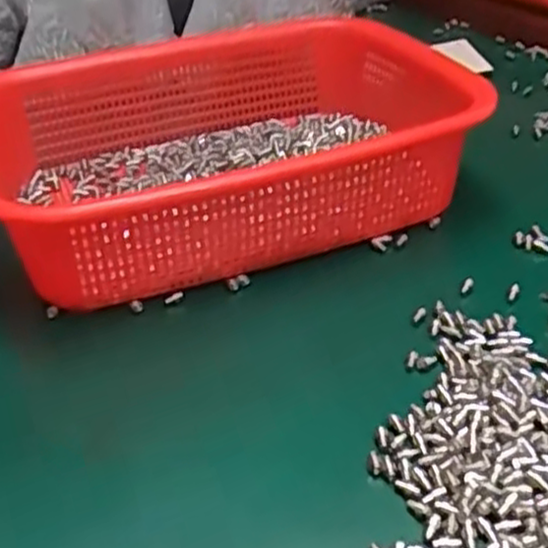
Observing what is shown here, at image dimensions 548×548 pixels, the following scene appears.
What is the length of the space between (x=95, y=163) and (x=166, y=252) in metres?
0.161

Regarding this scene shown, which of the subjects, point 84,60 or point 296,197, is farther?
point 84,60

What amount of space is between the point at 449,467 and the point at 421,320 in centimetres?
9.3

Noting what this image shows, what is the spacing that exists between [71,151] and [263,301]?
204mm

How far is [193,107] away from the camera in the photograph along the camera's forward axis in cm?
53.2

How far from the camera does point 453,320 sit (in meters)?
0.363

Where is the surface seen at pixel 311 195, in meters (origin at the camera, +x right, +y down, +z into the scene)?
(0.019, -0.040, 0.385)

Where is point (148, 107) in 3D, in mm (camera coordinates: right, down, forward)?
(-87, -114, 516)

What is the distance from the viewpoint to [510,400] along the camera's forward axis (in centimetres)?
31.5

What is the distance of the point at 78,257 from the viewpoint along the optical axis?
358mm

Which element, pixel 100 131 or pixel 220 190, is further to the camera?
pixel 100 131

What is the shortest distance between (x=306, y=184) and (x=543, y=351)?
137 millimetres

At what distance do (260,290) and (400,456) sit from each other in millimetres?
136

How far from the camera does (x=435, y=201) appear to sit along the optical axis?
0.435m

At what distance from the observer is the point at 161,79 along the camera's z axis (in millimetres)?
503

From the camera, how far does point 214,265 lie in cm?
39.3

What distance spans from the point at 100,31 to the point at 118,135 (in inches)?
4.38

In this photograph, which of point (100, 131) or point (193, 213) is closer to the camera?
point (193, 213)

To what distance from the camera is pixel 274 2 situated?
0.541m

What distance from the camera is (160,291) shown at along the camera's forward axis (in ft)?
1.289

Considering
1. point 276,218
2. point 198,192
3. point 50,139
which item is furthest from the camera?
point 50,139

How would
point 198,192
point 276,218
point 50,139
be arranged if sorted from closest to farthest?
point 198,192
point 276,218
point 50,139

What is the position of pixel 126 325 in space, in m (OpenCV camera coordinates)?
(-0.076, 0.026, 0.391)
